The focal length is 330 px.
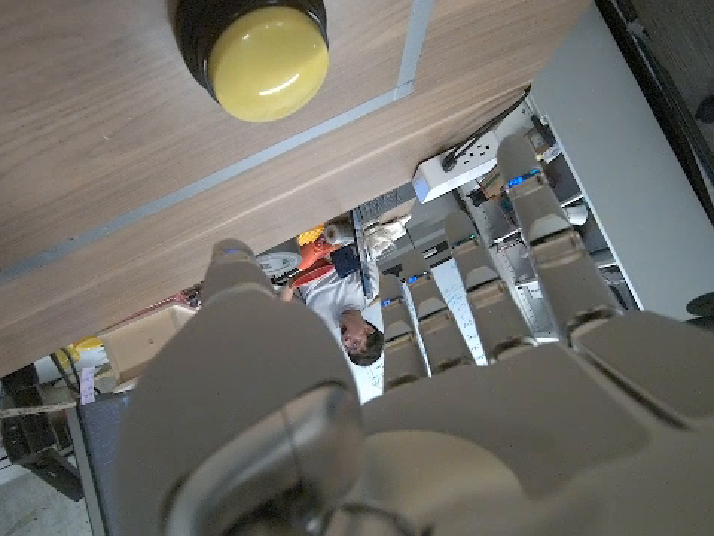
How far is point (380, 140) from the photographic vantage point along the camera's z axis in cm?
41.1

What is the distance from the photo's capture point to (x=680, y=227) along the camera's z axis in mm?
1366

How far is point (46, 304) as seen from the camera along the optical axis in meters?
0.400

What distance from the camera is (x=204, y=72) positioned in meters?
0.188

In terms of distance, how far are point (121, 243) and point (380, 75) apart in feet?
0.998

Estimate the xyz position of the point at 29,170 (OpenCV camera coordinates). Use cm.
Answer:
(-21.4, -5.8, 22.4)

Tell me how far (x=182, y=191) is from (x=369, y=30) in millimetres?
209

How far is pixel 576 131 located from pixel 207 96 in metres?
1.618

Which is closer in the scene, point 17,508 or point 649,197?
point 17,508

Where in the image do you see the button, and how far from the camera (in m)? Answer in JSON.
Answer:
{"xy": [253, 55], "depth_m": 0.182}

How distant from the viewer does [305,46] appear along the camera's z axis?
0.625 feet

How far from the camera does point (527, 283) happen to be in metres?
2.143

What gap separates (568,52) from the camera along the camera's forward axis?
1436 millimetres

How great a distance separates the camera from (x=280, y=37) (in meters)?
0.180

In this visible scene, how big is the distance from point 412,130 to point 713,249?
5.607ft

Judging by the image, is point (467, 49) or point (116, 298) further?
point (116, 298)

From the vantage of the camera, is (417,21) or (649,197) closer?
(417,21)

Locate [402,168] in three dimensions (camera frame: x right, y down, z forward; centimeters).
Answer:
(7.4, -14.5, 53.5)
